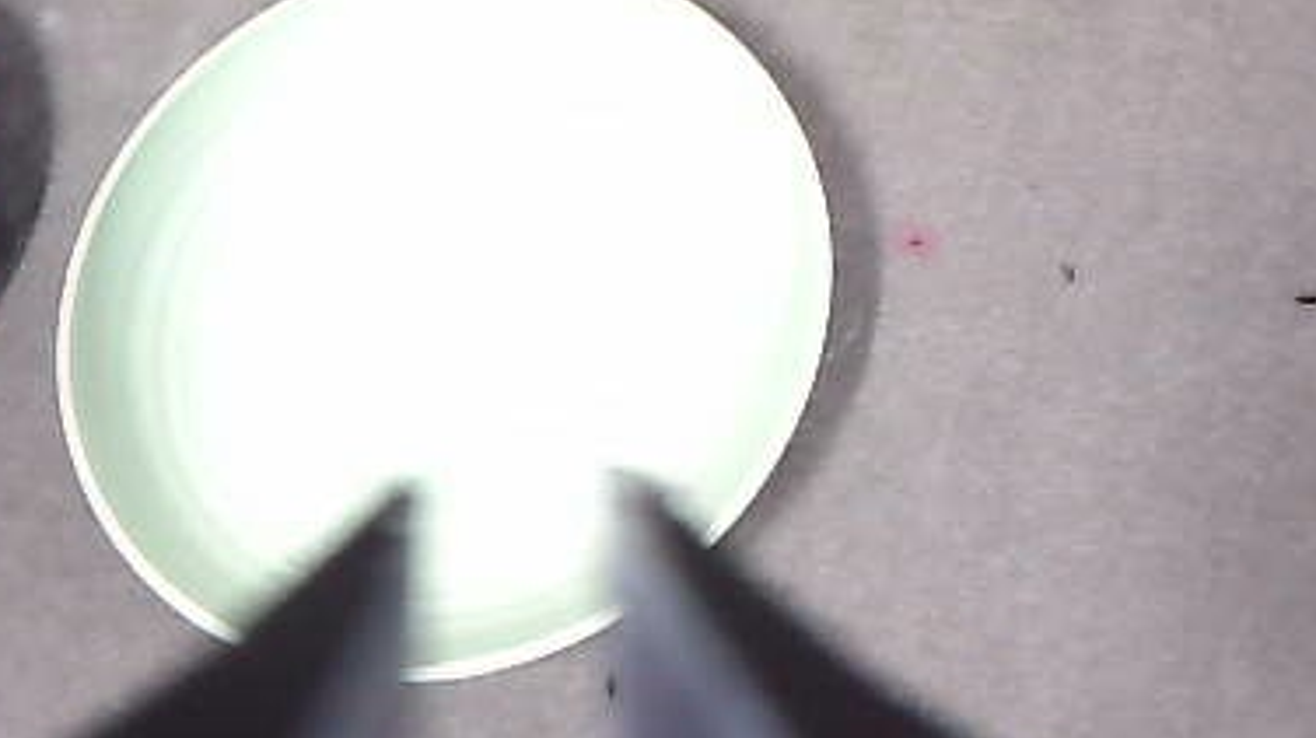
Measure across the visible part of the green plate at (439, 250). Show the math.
Actual span ≈ 20.0 cm
Opposite edges: (80, 226), (809, 384)
Span in the image = √((809 − 80)² + (384 − 226)²) = 746 px
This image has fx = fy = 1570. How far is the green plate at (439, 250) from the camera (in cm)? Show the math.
Distance = focal length × actual span / span in the image = 1570 × 20.0 / 746 = 42.1 cm
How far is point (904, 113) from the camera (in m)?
0.416
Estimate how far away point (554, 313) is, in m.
0.411
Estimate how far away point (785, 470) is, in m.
0.380
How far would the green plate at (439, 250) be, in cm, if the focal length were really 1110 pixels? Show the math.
Distance = focal length × actual span / span in the image = 1110 × 20.0 / 746 = 29.8 cm
